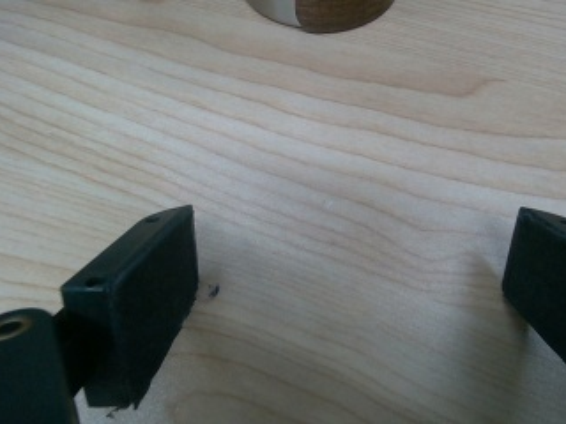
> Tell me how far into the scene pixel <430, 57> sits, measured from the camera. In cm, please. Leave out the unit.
13.7
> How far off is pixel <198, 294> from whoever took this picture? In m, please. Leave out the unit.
0.104
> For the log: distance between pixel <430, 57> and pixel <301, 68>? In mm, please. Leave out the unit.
48
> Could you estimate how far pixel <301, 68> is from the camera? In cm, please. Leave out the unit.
13.9
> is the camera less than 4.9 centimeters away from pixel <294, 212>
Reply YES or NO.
NO.
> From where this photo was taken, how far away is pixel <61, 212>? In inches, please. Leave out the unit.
4.6
